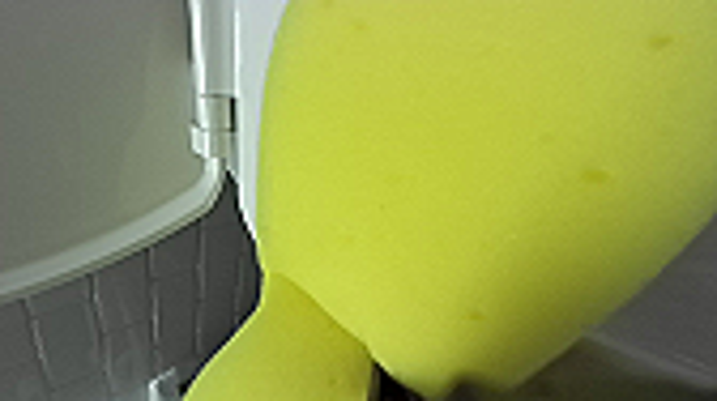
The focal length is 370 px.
Question: What depth does the camera see pixel column 108, row 189 at, in metres? Answer in JSON.
Answer: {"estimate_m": 0.236}

Question: If I'm looking through this camera, how far away is pixel column 117, row 125, in metres? Answer in JSON.
Answer: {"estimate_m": 0.231}

Question: How far is pixel column 61, row 151 from where the picture was taken, in metres? Answer in JSON.
Answer: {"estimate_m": 0.220}

Question: depth from camera for pixel column 78, row 181
Give it in metres. Answer in JSON.
Answer: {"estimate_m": 0.227}

Question: I need to know: is pixel column 232, row 159 nearer the camera than pixel column 228, row 270 is? Answer in JSON.
Answer: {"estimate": true}

Question: depth of pixel column 185, row 108
Give it in metres. Answer in JSON.
Answer: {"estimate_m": 0.247}

Question: Estimate, in the real 3D scene, the distance from pixel column 61, row 151 to pixel column 185, row 108. Give it in metres. Answer in JSON.
Answer: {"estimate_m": 0.075}

